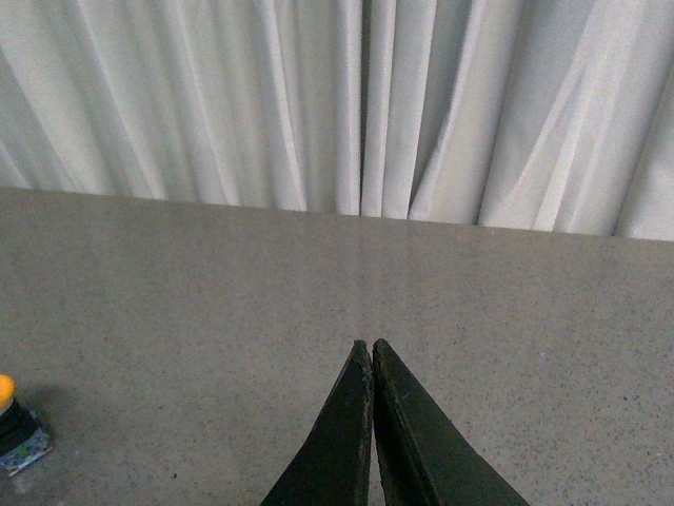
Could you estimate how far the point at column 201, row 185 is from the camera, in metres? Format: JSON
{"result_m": 0.703}
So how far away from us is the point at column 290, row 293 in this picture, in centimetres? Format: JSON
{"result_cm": 49.4}
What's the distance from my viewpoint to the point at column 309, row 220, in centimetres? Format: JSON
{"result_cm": 64.8}
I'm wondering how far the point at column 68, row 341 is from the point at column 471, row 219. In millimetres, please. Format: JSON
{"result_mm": 550}
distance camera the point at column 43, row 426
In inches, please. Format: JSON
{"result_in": 13.7}
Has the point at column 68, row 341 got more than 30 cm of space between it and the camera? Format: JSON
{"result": true}
